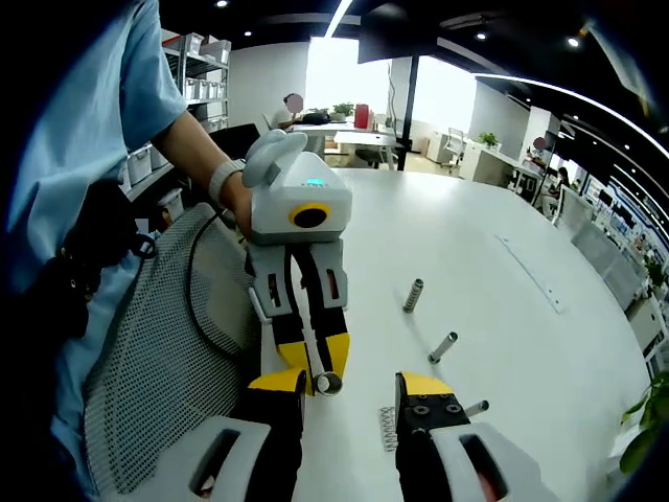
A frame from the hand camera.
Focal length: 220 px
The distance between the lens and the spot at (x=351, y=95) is 329 centimetres.
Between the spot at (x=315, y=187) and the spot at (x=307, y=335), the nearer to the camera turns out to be the spot at (x=315, y=187).
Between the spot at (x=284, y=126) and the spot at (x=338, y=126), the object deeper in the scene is the spot at (x=284, y=126).
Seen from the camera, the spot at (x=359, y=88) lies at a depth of 319 centimetres.
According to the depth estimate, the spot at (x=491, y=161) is 289 centimetres from the camera.
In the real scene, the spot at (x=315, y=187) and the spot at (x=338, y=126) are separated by 269 centimetres, point to point.
